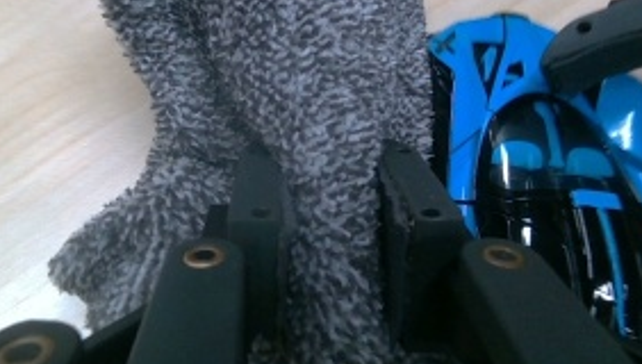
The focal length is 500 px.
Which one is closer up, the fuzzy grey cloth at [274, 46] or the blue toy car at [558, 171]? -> The fuzzy grey cloth
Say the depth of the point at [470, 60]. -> 13.3 cm
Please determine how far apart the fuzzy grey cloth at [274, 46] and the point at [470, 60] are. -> 7.2 cm
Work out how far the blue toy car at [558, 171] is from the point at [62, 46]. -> 13.6 cm
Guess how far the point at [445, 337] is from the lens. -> 7.9 cm
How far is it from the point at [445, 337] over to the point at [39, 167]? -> 10.6 cm
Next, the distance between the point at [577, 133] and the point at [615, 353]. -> 9.2 cm
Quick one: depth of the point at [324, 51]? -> 8.1 cm
